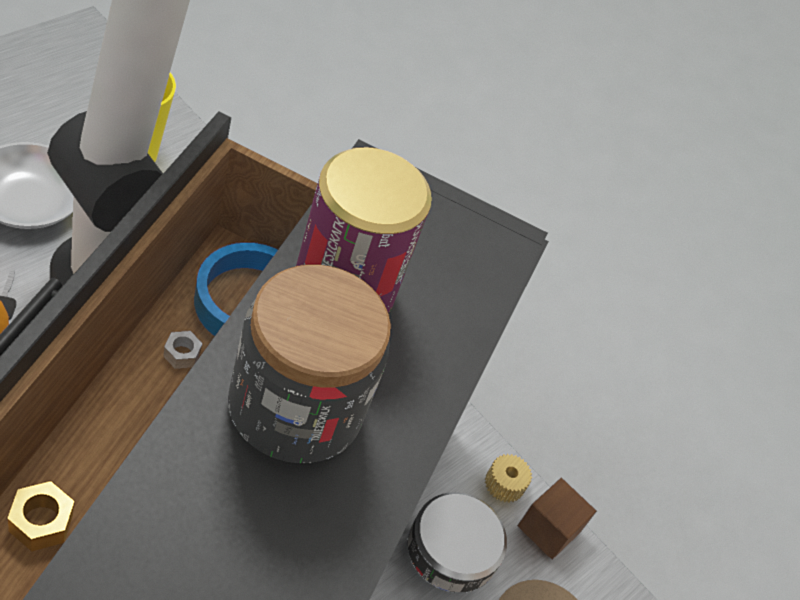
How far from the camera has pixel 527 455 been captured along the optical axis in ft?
6.402

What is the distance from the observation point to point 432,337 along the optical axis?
83.1 centimetres

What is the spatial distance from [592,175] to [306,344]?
181.6cm

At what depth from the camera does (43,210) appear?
1.185 meters

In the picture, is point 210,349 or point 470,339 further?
point 470,339

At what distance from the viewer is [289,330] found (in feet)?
2.229

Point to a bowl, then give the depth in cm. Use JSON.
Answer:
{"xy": [31, 187], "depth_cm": 119.9}

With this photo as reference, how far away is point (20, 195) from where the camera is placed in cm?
119.0

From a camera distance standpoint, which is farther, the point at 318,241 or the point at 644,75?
the point at 644,75

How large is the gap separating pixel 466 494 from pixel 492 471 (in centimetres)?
4.5

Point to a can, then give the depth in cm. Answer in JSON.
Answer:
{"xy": [457, 542], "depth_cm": 103.0}

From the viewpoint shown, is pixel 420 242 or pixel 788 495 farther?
pixel 788 495

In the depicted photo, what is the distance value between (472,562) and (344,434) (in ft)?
1.120

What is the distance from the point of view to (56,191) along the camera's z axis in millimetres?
1203

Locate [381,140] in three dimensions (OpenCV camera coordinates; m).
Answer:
(-0.037, -0.316, 2.329)

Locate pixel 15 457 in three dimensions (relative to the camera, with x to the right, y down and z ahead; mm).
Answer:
(-268, 110, 818)

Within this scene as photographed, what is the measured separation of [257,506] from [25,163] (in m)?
0.630

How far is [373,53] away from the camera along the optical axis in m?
2.486

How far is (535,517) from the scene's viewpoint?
1.067m
